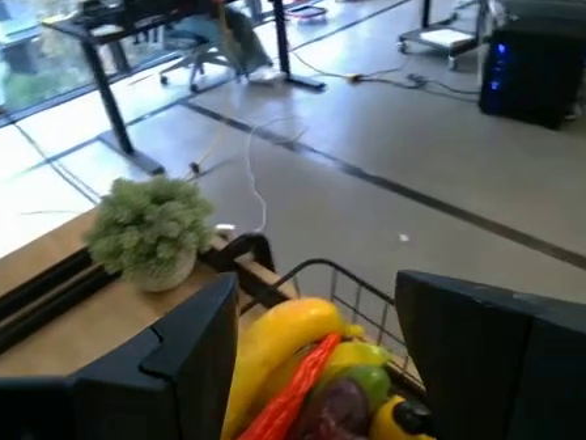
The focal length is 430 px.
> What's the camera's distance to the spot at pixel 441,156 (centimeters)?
228.5
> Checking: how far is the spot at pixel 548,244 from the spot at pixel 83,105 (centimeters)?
320.2
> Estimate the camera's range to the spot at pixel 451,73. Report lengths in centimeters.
310.2
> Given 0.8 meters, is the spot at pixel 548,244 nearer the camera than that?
Nope.
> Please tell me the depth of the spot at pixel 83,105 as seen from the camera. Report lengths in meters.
3.217
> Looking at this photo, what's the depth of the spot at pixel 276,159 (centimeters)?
240.5
